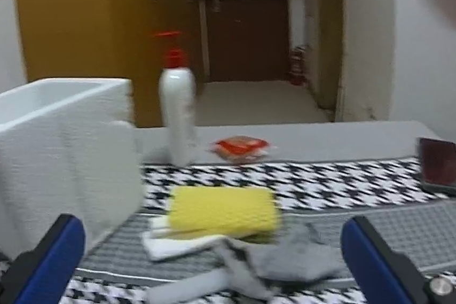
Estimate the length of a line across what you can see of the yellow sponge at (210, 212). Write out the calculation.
Physical size ≈ 11.2 cm
Opposite edges: (169, 212), (278, 212)
Size in the image = 278 - 169 = 109 px
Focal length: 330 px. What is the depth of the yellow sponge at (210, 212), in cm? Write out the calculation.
Depth = focal length · physical size / size in the image = 330 · 11.2 / 109 = 33.9 cm
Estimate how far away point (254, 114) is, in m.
2.871
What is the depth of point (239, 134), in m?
0.586
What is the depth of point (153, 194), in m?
0.423
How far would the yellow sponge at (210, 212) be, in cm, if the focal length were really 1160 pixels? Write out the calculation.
Depth = focal length · physical size / size in the image = 1160 · 11.2 / 109 = 119.2 cm
